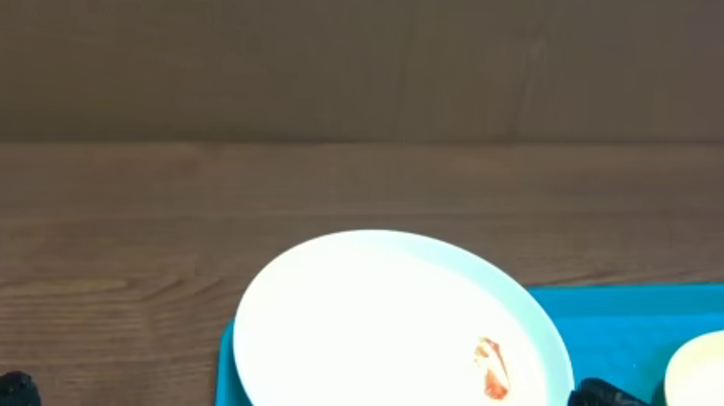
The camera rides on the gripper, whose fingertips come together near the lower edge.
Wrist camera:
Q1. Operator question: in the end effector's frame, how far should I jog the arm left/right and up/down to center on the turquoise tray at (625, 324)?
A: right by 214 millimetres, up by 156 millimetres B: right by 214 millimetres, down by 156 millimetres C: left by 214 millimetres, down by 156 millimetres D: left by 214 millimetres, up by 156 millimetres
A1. B

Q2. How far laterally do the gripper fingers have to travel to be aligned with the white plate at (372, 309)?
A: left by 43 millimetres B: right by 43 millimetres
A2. B

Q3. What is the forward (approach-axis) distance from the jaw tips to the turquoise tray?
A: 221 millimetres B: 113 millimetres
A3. A

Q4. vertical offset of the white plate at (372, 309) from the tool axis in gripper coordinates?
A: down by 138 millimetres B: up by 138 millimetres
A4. A

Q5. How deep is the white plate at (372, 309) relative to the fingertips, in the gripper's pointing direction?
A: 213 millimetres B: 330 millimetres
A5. A

